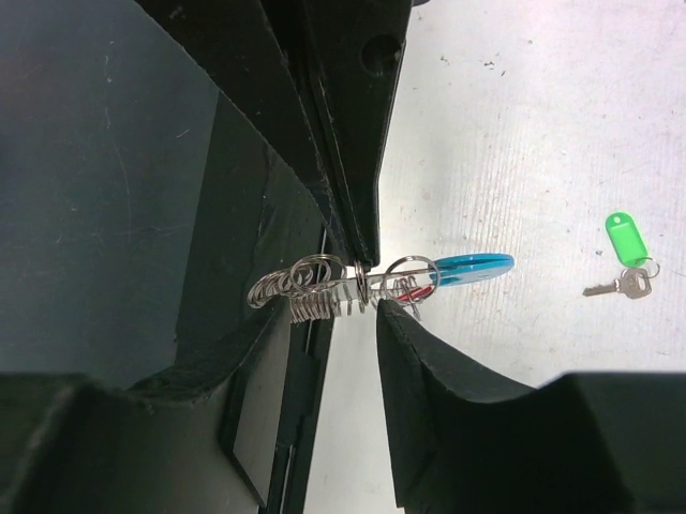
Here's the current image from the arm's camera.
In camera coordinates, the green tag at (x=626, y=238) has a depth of 36 cm.
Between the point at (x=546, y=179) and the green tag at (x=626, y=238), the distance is 8 cm.
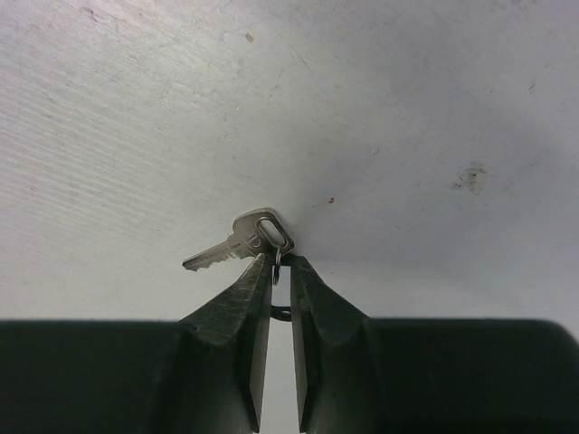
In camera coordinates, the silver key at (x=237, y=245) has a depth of 15 cm.
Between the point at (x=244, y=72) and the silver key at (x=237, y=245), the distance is 7 cm.
